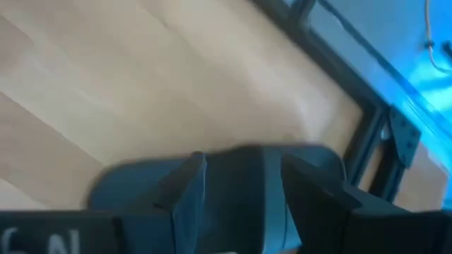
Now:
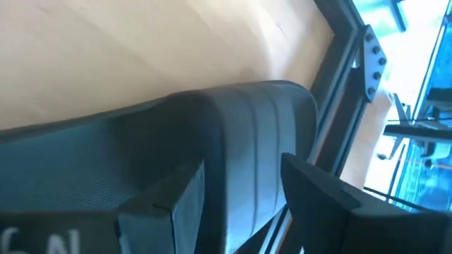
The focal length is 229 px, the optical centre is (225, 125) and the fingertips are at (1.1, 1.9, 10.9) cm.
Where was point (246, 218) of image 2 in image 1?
[279, 236]
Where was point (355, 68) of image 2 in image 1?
[386, 139]
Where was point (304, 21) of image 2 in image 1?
[334, 103]
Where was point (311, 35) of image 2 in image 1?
[341, 114]
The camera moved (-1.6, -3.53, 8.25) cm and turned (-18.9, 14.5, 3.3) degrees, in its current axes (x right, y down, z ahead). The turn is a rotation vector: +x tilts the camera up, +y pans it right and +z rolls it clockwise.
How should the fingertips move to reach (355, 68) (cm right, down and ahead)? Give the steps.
Same point in image 1: (386, 139)
Lens distortion: small
Without the rotation = (386, 139) rotated by (18.9, -14.5, -3.3) degrees = (314, 58)
Shift in x = 314 - 355 = -41 px
Pixels from centre = 314 - 225 = 89 px
Depth = (focal length * move right - pixels from centre * move ahead) / shift = (229 * (-1.6) - 89 * 8.25) / (-41) = (-366.4 - 734.25) / (-41) = -1100.65 / (-41) = 26.8 cm
Right of the camera ≈ 15.4 cm
Down from the camera ≈ -6.7 cm
From the fingertips = (right, down, depth) - fingertips = (15.4, -6.7, 26.8) - (1.1, 1.9, 10.9) = (14.3, -8.6, 15.9) cm
Between the fingers? no
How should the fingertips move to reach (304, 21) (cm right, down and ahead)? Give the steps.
Same point in image 1: (334, 103)
Lens distortion: small
Without the rotation = (334, 103) rotated by (18.9, -14.5, -3.3) degrees = (272, 22)
Shift in x = 272 - 304 = -32 px
Pixels from centre = 272 - 225 = 47 px
Depth = (focal length * move right - pixels from centre * move ahead) / shift = (229 * (-1.6) - 47 * 8.25) / (-32) = (-366.4 - 387.75) / (-32) = -754.15 / (-32) = 23.6 cm
Right of the camera ≈ 8.3 cm
Down from the camera ≈ -10.8 cm
From the fingertips = (right, down, depth) - fingertips = (8.3, -10.8, 23.6) - (1.1, 1.9, 10.9) = (7.2, -12.7, 12.7) cm
Between the fingers? no
